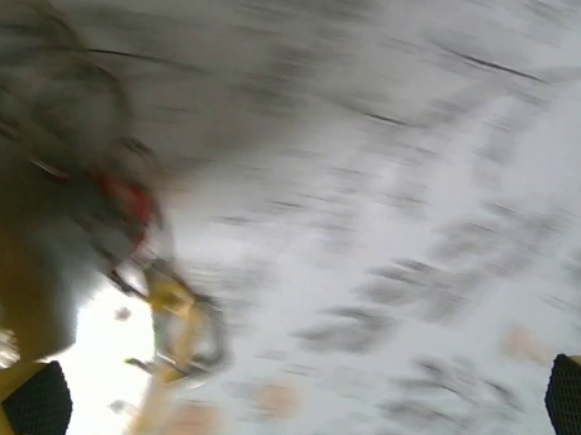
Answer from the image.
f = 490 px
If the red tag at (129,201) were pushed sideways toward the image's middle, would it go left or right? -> Right
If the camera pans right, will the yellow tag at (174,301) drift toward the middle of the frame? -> No
